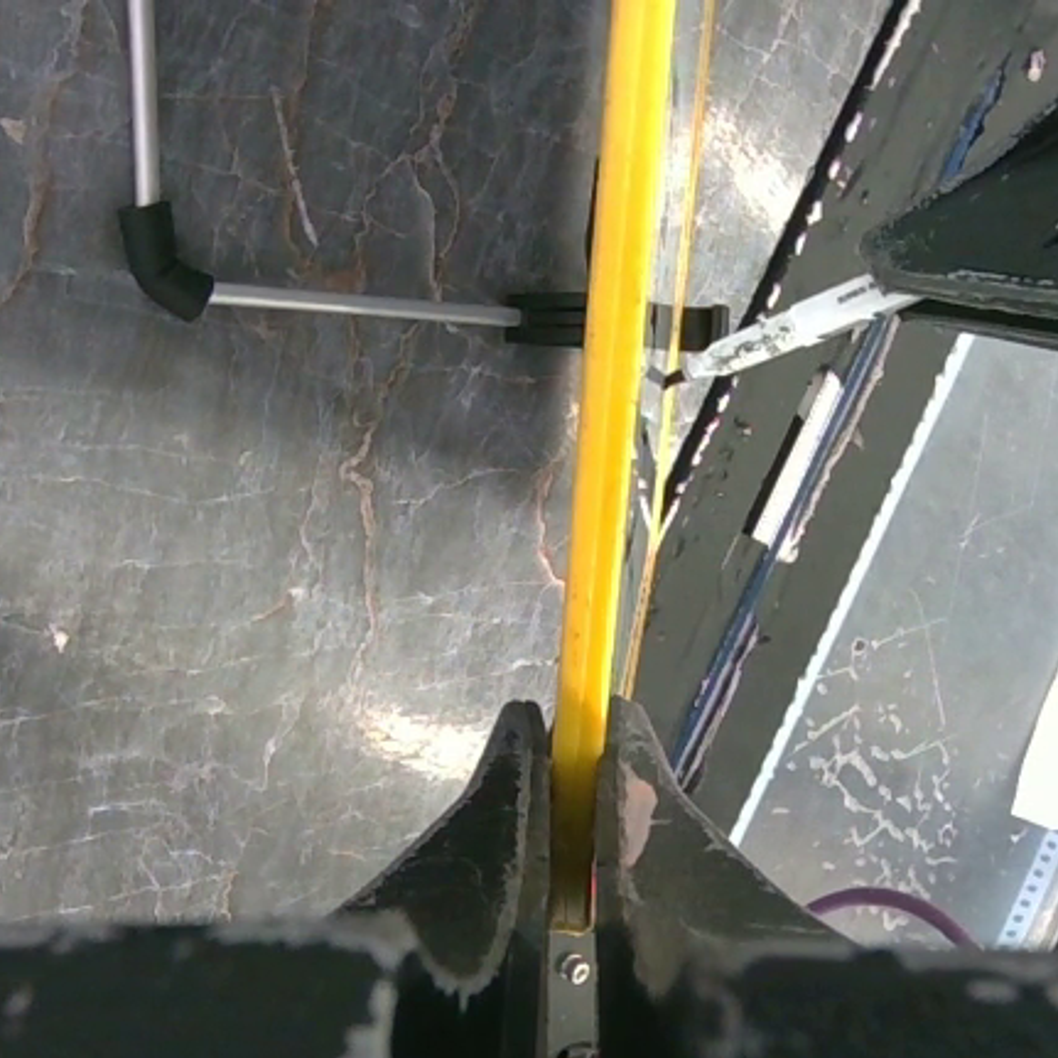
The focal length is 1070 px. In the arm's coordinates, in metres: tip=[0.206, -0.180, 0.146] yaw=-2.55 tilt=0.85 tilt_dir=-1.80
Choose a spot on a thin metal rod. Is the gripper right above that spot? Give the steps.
Thin metal rod: at (229, 295)
Going straight down, the gripper lands at: (197, 516)
Error right in the image ≈ 0.013 m
Error up in the image ≈ 0.050 m
Image right, in the arm's axes = (cos(yaw), sin(yaw)) = (cos(-2.55), sin(-2.55)) = (-0.830, -0.558)
Image up, in the arm's axes = (-sin(yaw), cos(yaw)) = (0.558, -0.830)
Move = error right × image right + error up × image up = 0.013 × (-0.830, -0.558) + 0.050 × (0.558, -0.830) = (0.017, -0.049) m
Target = tip + move = (0.206, -0.180) + (0.017, -0.049) = (0.223, -0.229) m
Length of the move = √(0.017² + (-0.049)²) = 0.052 m
Lined up (within 0.02 m)? 0.052 ≥ 0.02, so no
